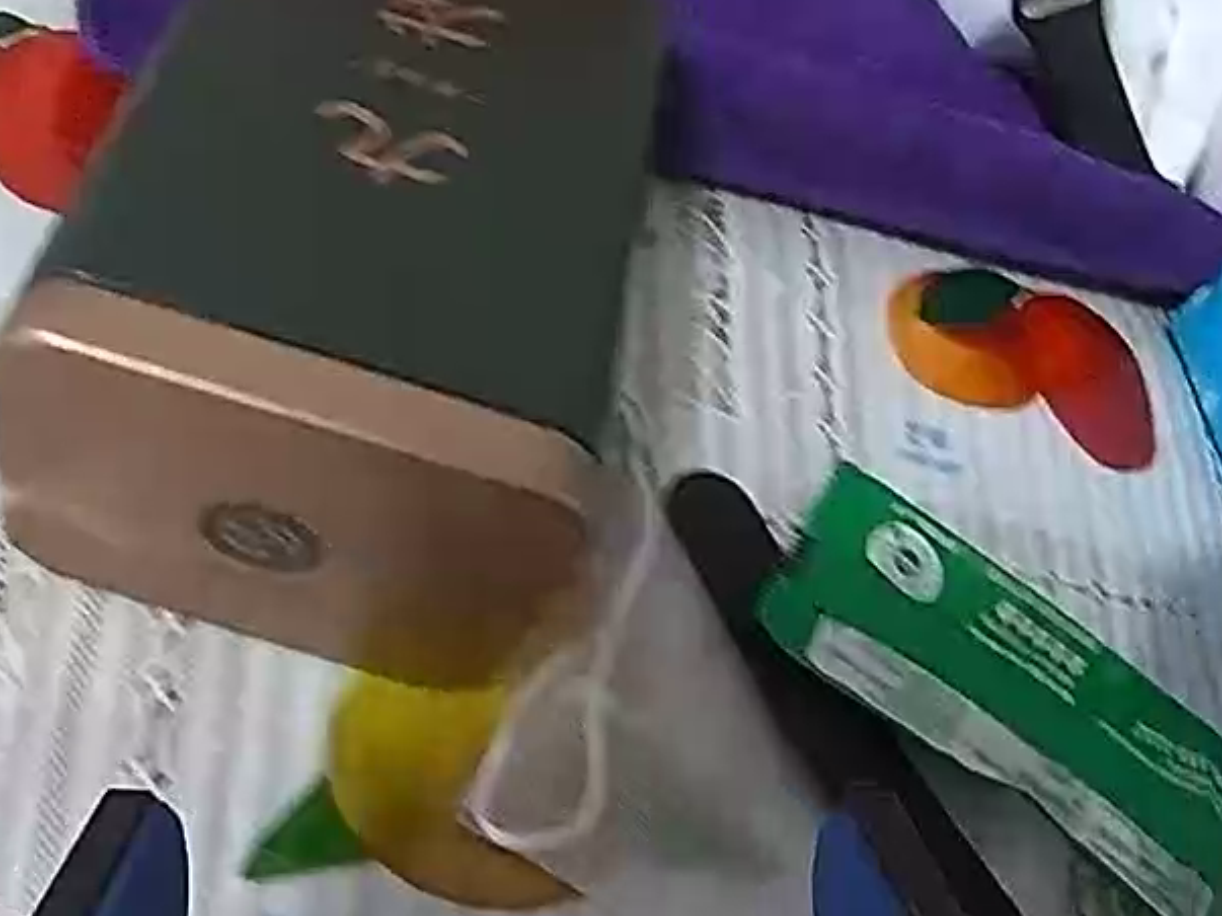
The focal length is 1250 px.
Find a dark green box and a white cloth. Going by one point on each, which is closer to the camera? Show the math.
Dark green box: at (357, 227), depth ≈ 16.0 cm
White cloth: at (1168, 1), depth ≈ 30.6 cm
Comparison: 16.0 < 30.6
Closer to the camera: dark green box
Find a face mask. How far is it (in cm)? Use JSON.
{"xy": [600, 712], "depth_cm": 20.5}
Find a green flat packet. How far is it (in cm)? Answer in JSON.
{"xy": [1010, 690], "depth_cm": 21.4}
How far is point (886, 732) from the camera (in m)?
0.217
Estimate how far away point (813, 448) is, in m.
0.250
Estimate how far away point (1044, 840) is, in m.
0.218
